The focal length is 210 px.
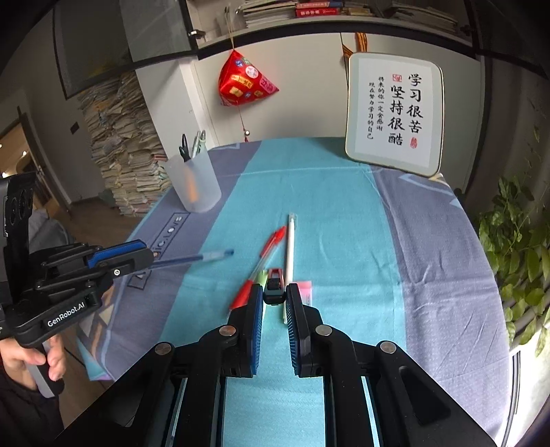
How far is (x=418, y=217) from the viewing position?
0.804 feet

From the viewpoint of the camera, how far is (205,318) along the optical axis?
204 millimetres

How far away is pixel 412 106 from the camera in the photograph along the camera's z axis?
27.1 centimetres

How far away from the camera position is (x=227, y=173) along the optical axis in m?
0.43

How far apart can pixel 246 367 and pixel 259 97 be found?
71.5 cm

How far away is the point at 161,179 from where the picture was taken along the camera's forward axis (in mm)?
1070

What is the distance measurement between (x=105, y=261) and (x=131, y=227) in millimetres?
1533

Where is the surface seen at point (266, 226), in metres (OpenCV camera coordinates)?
(-0.009, -0.012, 0.289)

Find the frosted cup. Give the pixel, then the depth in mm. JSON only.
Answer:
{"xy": [196, 185], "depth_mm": 311}

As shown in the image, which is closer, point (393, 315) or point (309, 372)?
point (309, 372)

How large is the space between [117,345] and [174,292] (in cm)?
11.1

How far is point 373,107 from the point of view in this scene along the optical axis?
314 mm

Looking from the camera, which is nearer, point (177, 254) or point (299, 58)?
point (177, 254)

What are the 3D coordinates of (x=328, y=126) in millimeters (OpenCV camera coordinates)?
(190, -372, 645)

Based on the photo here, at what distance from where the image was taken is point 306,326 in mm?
80

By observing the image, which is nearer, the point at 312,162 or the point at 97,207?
the point at 312,162

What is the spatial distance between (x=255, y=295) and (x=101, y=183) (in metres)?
2.67

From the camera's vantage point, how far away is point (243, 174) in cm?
40.8

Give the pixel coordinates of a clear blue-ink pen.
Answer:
[198, 258]
